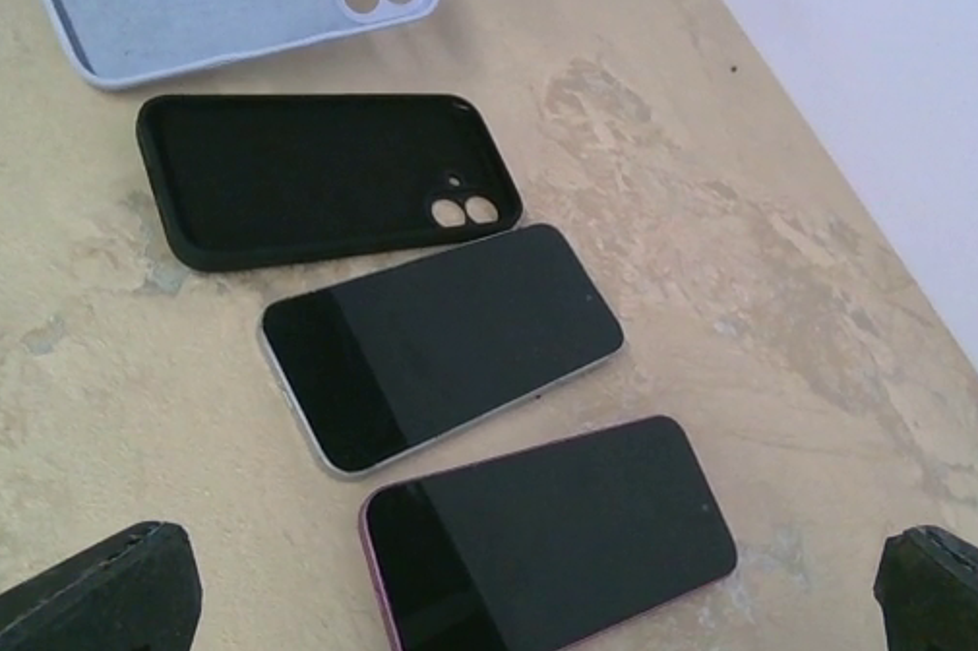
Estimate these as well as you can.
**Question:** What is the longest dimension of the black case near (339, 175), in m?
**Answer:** 0.154

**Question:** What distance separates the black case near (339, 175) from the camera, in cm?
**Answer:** 31.7

